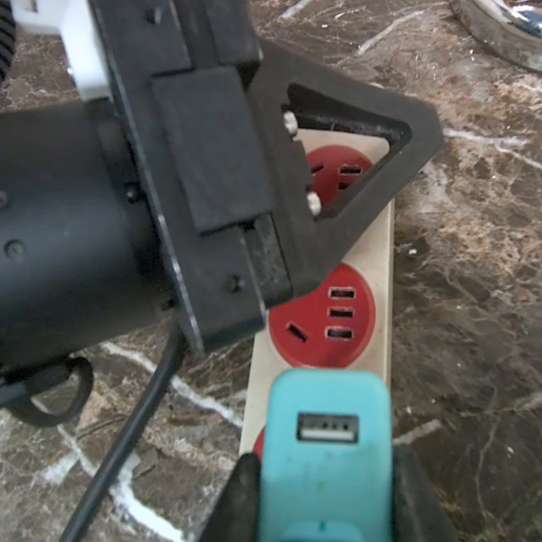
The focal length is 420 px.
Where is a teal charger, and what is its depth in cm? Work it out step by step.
Position in the image: (324, 537)
Edge pixels: (260, 490), (391, 490)
Size in the image = 391 - 260 = 131 px
Real size: about 2.5 cm
Distance = focal length * real size / size in the image = 420 * 2.5 / 131 = 8.0 cm
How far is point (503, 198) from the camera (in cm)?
17.9
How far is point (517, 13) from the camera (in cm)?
18.9
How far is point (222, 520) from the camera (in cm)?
7.2
